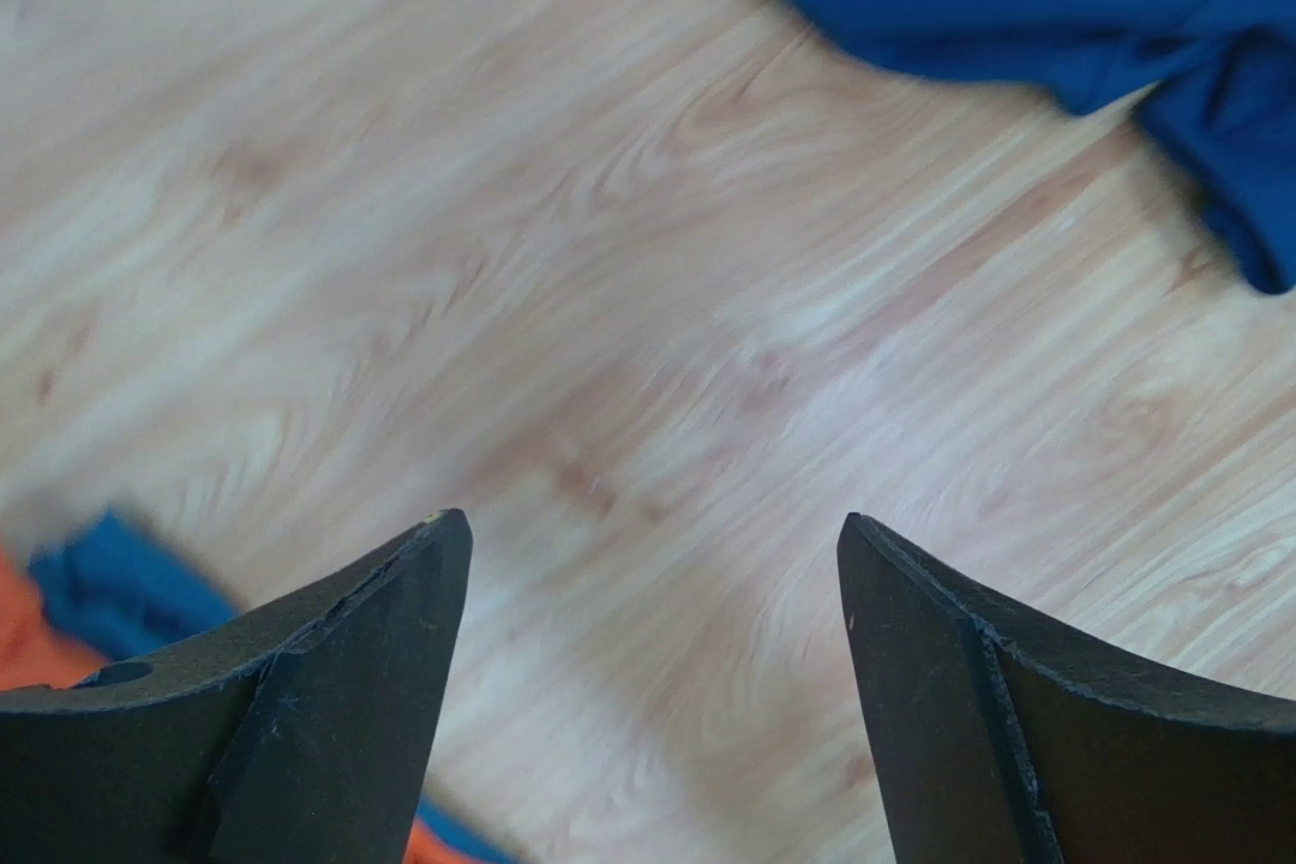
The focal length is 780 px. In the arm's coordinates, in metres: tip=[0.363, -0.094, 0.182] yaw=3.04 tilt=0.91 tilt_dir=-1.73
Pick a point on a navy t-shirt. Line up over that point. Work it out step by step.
Navy t-shirt: at (1251, 108)
Going straight down, the gripper lands at: (628, 500)
Offset right in the picture: about 0.260 m
Offset up in the picture: about 0.166 m
Picture right, in the arm's axes = (cos(yaw), sin(yaw)) = (cos(3.04), sin(3.04)) = (-0.995, 0.101)
Picture up, in the arm's axes = (-sin(yaw), cos(yaw)) = (-0.101, -0.995)
Move = offset right * picture right + offset up * picture up = 0.260 * (-0.995, 0.101) + 0.166 * (-0.101, -0.995) = (-0.275, -0.139) m
New position = tip + move = (0.363, -0.094) + (-0.275, -0.139) = (0.088, -0.233) m
Length of the move = sqrt((-0.275)^2 + (-0.139)^2) = 0.308 m
Already lined up (within 0.02 m)? 0.308 >= 0.02, so no
